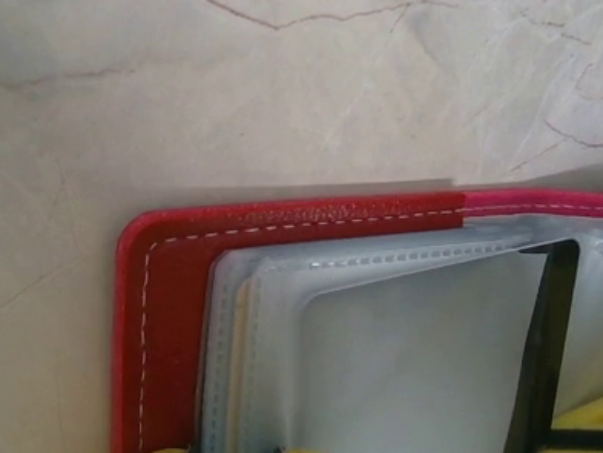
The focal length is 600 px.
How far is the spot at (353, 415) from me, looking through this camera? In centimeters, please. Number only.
10.1
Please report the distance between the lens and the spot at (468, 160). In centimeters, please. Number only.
10.4
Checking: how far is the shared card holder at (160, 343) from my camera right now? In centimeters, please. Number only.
8.0
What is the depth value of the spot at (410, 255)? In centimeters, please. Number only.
9.7
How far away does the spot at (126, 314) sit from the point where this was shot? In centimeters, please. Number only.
7.7
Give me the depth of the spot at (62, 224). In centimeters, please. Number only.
7.1
